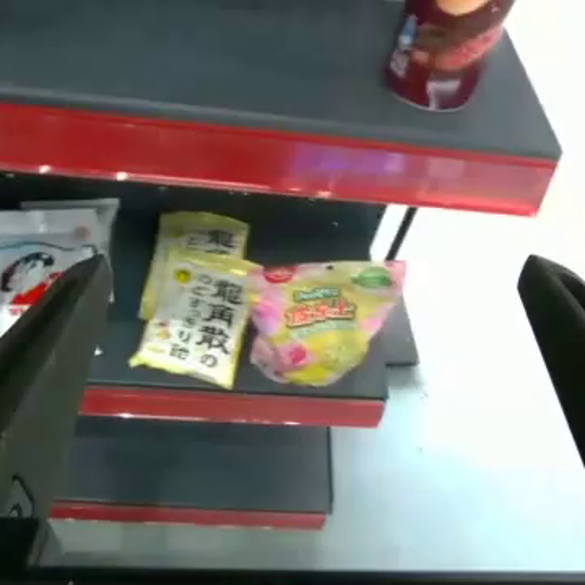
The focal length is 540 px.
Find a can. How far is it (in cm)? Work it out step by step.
Position in the image: (452, 30)
Endpoints: (399, 34), (483, 58)
Size in pixels = √((483 − 399)² + (58 − 34)²) = 87 px
Real size ≈ 5.5 cm
Distance from the camera = focal length × real size / size in pixels = 540 × 5.5 / 87 = 34.1 cm
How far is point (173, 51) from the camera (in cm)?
37.0
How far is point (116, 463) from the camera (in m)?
1.016
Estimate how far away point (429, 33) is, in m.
0.324
